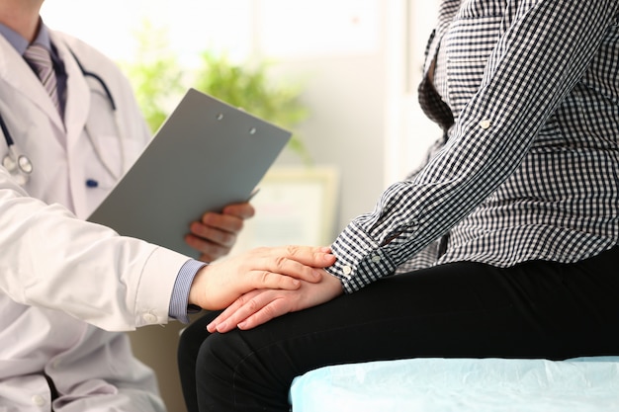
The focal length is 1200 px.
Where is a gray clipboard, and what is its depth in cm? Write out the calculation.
Position in the image: (191, 170)
Edges: (114, 229), (264, 121)
Span in pixels = √((264 − 114)² + (229 − 121)²) = 185 px
True span ≈ 25.0 cm
Distance from the camera = focal length × true span / span in pixels = 1200 × 25.0 / 185 = 162.2 cm
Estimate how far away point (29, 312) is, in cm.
148.9
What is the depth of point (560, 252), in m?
1.377
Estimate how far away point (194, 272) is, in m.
1.346
